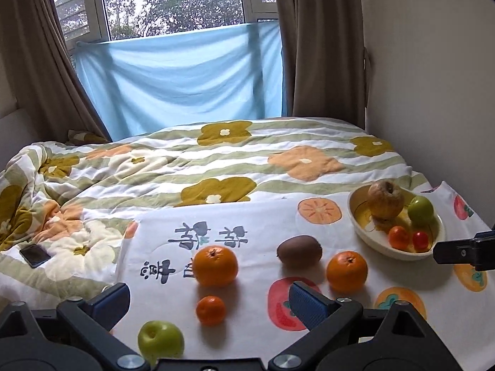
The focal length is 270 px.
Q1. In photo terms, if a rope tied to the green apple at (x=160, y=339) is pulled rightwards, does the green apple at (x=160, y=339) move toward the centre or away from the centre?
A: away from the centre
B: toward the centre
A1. B: toward the centre

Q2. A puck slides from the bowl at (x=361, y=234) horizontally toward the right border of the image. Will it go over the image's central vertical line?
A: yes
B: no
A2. B: no

